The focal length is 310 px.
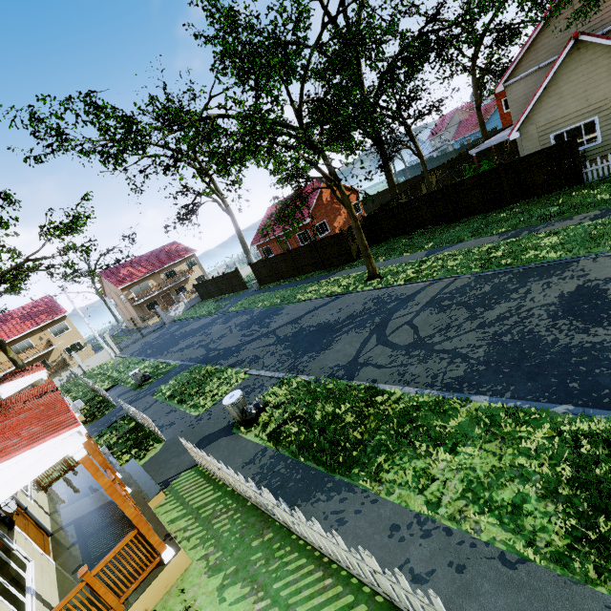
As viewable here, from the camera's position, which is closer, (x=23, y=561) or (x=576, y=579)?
(x=576, y=579)

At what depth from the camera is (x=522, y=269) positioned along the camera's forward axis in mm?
10797

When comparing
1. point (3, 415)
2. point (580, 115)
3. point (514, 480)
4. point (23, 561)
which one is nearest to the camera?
point (514, 480)

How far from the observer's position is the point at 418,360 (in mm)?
8758

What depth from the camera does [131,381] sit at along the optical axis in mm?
20266

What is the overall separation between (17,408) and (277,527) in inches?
287

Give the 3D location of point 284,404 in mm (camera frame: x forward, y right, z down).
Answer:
(9508, -669, 3075)

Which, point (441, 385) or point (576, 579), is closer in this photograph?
point (576, 579)

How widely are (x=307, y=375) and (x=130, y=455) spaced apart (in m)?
6.93

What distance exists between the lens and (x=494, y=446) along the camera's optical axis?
215 inches

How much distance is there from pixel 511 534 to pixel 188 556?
579 cm

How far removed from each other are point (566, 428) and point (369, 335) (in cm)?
662

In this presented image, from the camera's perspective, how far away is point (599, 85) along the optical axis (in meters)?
15.6

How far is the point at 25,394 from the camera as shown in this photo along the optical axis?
9516 millimetres

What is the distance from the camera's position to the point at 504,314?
887 cm

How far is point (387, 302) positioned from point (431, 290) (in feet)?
6.30

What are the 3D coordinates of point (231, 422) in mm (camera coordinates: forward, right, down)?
(10047, -2433, 3846)

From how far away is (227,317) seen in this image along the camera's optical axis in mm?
25625

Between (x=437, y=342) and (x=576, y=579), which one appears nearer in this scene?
(x=576, y=579)

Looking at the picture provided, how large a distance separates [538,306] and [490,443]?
4.95 m

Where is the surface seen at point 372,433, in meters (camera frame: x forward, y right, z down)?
(6.85, 1.51, 2.88)

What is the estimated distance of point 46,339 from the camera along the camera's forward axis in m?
38.3

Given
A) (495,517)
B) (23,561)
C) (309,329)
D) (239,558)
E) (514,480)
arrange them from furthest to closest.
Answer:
(309,329)
(23,561)
(239,558)
(514,480)
(495,517)
